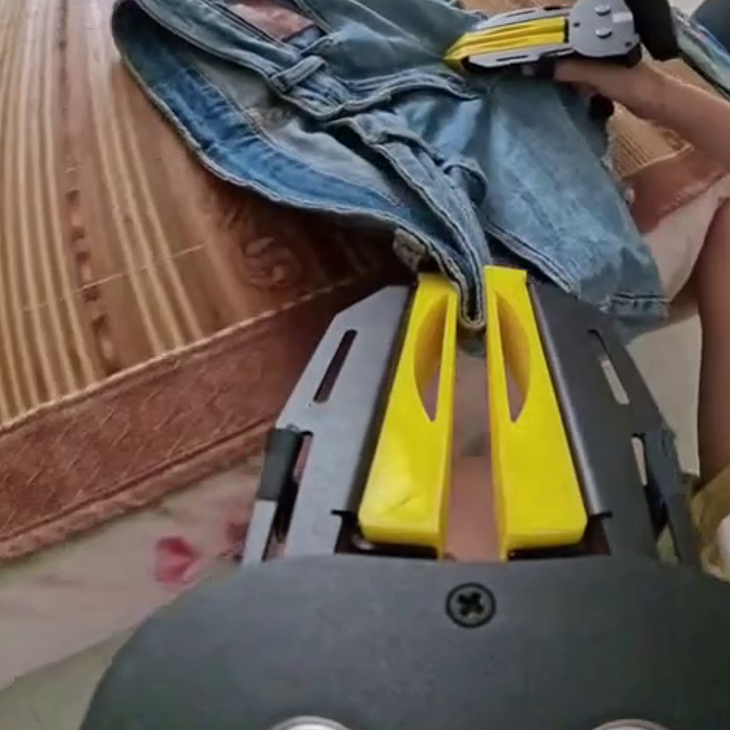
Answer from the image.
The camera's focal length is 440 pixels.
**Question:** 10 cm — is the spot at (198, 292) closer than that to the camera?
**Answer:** no

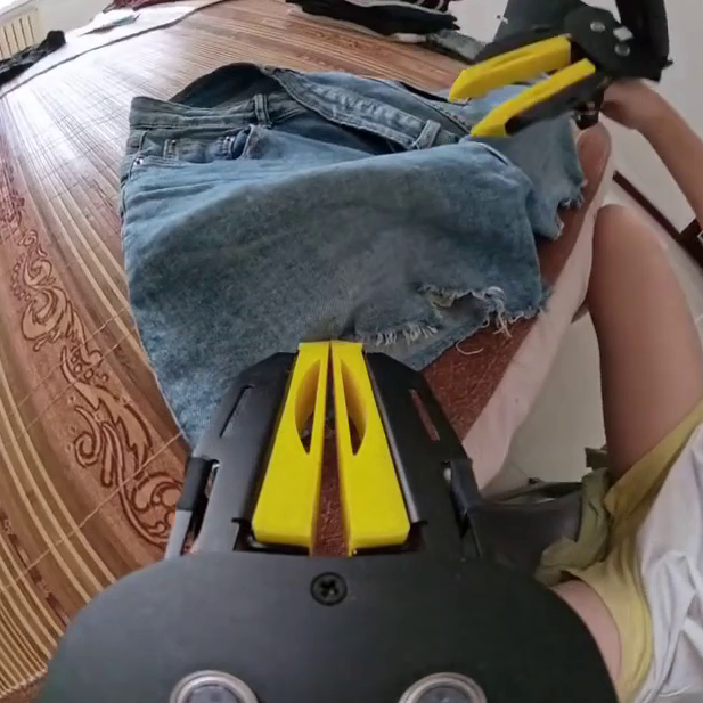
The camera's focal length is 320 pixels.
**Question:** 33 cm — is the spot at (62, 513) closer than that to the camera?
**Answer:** yes

